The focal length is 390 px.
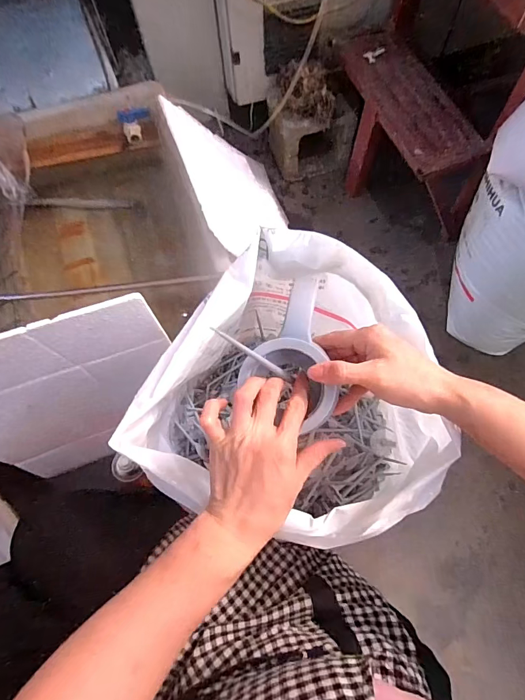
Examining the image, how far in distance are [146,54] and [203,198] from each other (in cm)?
53.7

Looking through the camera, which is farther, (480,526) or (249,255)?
(480,526)

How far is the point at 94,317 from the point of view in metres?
0.474

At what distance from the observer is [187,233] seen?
3.432 ft

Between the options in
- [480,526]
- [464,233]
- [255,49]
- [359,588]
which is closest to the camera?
[359,588]

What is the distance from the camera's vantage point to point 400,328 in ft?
1.344

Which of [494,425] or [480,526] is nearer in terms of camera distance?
[494,425]

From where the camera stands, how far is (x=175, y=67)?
41.88 inches

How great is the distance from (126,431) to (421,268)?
3.092 feet

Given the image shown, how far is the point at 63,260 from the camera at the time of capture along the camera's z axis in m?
0.978

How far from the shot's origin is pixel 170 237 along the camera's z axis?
105.2 centimetres

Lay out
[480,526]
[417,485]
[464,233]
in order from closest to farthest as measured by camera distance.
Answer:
[417,485] → [480,526] → [464,233]

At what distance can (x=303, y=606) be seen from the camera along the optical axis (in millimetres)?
401

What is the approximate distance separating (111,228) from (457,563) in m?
1.156

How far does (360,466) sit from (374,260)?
70.2 cm

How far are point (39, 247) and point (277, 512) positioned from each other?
0.943m

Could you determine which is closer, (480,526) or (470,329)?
(480,526)

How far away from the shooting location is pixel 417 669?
366 mm

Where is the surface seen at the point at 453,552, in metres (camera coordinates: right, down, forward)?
(0.409, 0.431, 0.810)

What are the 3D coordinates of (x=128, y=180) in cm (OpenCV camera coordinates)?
(-36.2, -45.9, 108.4)

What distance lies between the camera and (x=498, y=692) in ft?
2.303

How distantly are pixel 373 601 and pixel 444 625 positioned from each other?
20.01 inches

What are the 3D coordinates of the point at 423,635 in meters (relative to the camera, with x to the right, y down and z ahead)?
(0.330, 0.583, 0.774)
